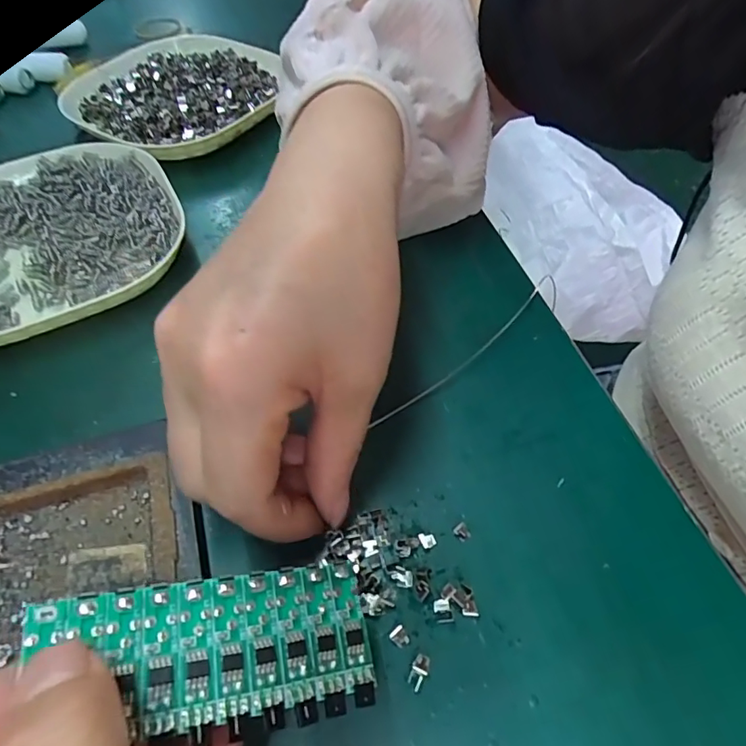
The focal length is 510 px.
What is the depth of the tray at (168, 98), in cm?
36.1
